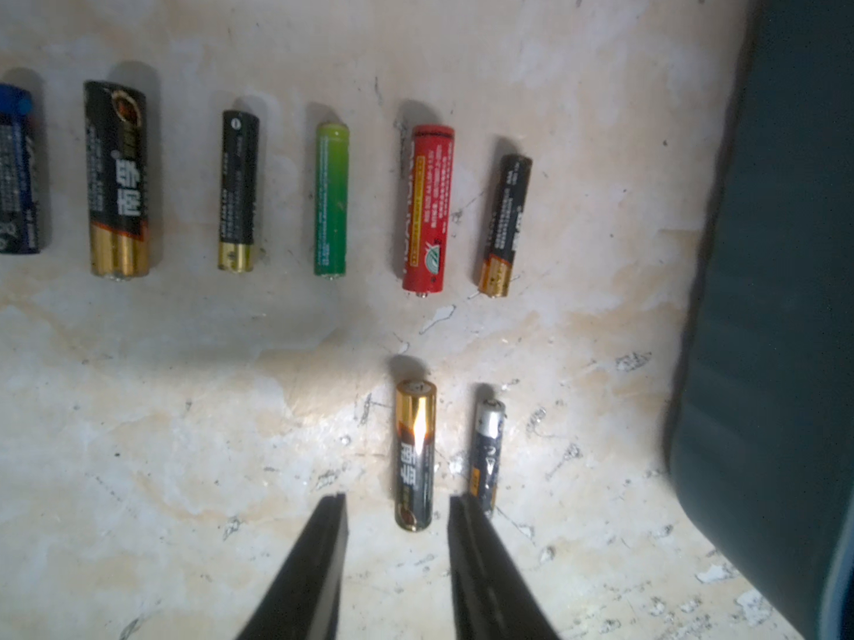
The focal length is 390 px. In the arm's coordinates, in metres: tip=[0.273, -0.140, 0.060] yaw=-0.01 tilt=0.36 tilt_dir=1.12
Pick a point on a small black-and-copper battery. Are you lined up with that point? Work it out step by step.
Small black-and-copper battery: at (416, 396)
Going straight down, the gripper lands at: (387, 420)
Error right in the picture ≈ 0.009 m
Error up in the picture ≈ 0.013 m
Picture right, in the arm's axes = (cos(yaw), sin(yaw)) = (cos(-0.01), sin(-0.01)) = (1.000, -0.010)
Picture up, in the arm's axes = (-sin(yaw), cos(yaw)) = (0.010, 1.000)
Move = error right · picture right + error up · picture up = 0.009 · (1.000, -0.010) + 0.013 · (0.010, 1.000) = (0.009, 0.013) m
Goal = tip + move = (0.273, -0.140) + (0.009, 0.013) = (0.282, -0.127) m
Distance to move = √(0.009² + 0.013²) = 0.016 m
Lined up (within 0.02 m)? 0.016 < 0.02, so yes
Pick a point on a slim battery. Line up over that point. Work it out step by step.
Slim battery: at (8, 102)
Going straight down, the gripper lands at: (387, 420)
Error right in the picture ≈ -0.100 m
Error up in the picture ≈ 0.096 m
Picture right, in the arm's axes = (cos(yaw), sin(yaw)) = (cos(-0.01), sin(-0.01)) = (1.000, -0.010)
Picture up, in the arm's axes = (-sin(yaw), cos(yaw)) = (0.010, 1.000)
Move = error right · picture right + error up · picture up = -0.100 · (1.000, -0.010) + 0.096 · (0.010, 1.000) = (-0.099, 0.097) m
Goal = tip + move = (0.273, -0.140) + (-0.099, 0.097) = (0.174, -0.043) m
Distance to move = √((-0.099)² + 0.097²) = 0.139 m
Lined up to begin with (within 0.02 m)? 0.139 ≥ 0.02, so no
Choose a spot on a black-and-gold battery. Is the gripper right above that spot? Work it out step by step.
Black-and-gold battery: at (241, 124)
Going straight down, the gripper lands at: (387, 420)
Error right in the picture ≈ -0.041 m
Error up in the picture ≈ 0.092 m
Picture right, in the arm's axes = (cos(yaw), sin(yaw)) = (cos(-0.01), sin(-0.01)) = (1.000, -0.010)
Picture up, in the arm's axes = (-sin(yaw), cos(yaw)) = (0.010, 1.000)
Move = error right · picture right + error up · picture up = -0.041 · (1.000, -0.010) + 0.092 · (0.010, 1.000) = (-0.040, 0.092) m
Goal = tip + move = (0.273, -0.140) + (-0.040, 0.092) = (0.233, -0.048) m
Distance to move = √((-0.040)² + 0.092²) = 0.100 m
Lined up (within 0.02 m)? 0.100 ≥ 0.02, so no
